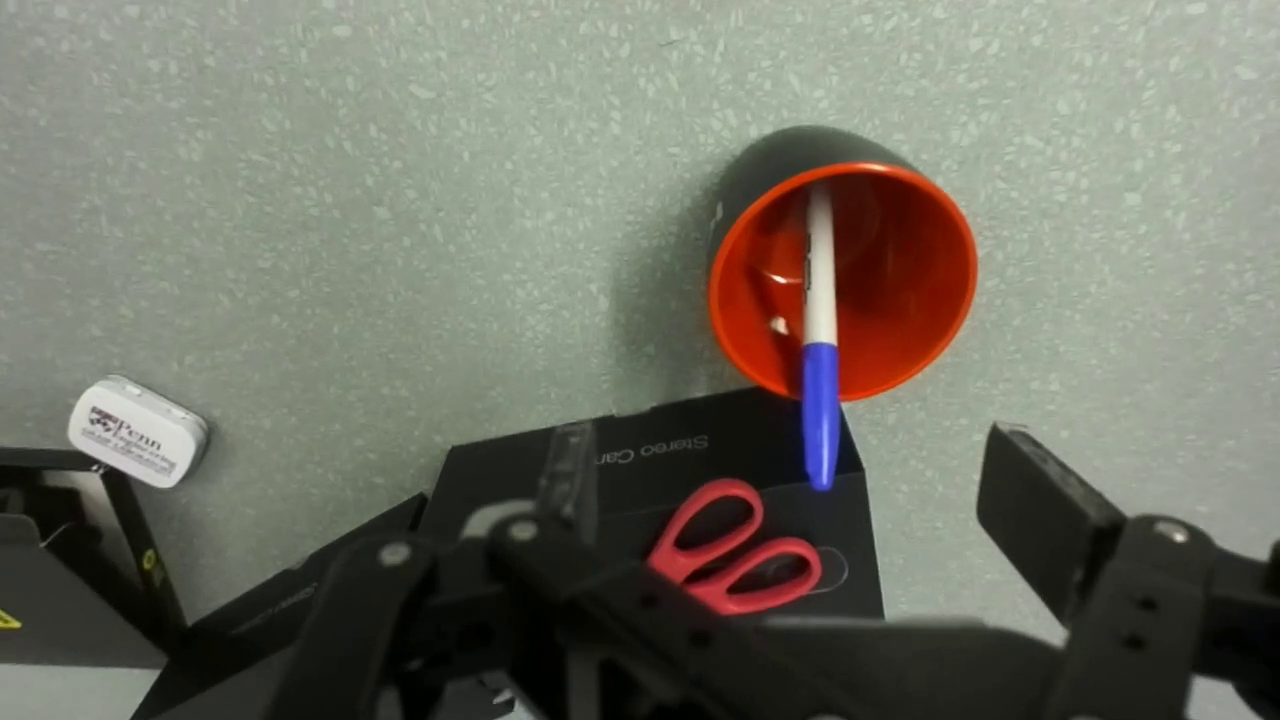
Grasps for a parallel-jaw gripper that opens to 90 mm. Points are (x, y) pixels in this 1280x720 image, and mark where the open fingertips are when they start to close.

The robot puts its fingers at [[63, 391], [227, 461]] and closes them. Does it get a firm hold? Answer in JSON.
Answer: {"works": true}

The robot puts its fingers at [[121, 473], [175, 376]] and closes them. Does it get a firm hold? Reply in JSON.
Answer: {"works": false, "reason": "blocked"}

